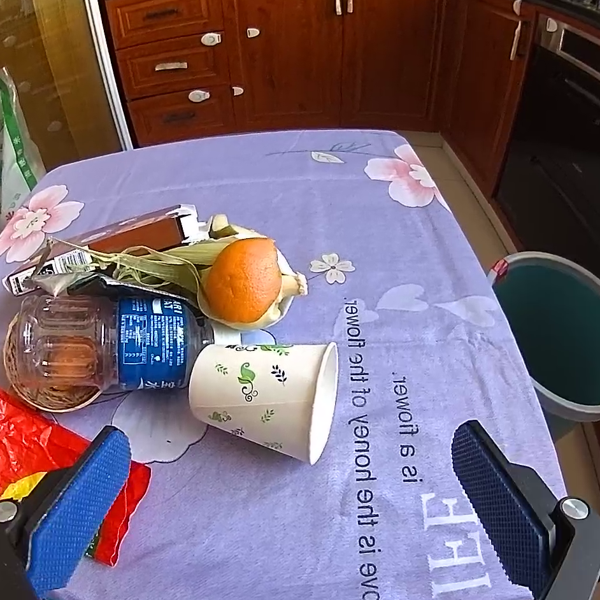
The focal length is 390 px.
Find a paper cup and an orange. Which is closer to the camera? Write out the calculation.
Paper cup: at (272, 399), depth ≈ 21.6 cm
Orange: at (246, 281), depth ≈ 24.9 cm
Comparison: 21.6 < 24.9
Closer to the camera: paper cup
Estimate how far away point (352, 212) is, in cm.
41.5
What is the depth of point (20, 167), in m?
0.896
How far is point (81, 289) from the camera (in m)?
0.235
